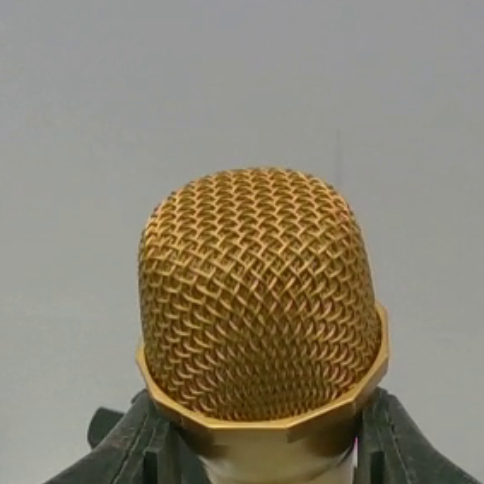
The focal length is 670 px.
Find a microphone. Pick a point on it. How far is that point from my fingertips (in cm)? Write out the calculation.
Where the fingertips would meet: pixel (276, 412), depth ~ 14.9 cm
Microphone: pixel (262, 353), depth ~ 11.0 cm
Ahead = object depth - fingertip depth = 11.0 - 14.9 = -3.9 cm
Right of the fingertips ~ -0.1 cm
Down from the fingertips ~ -1.5 cm
Total distance = sqrt(ahead**2 + right**2 + down**2) = sqrt((-3.9)**2 + (-0.1)**2 + (-1.5)**2) = 4.2 cm
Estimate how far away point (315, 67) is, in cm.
22.7
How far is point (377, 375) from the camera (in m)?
0.122
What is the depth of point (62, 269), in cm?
32.6
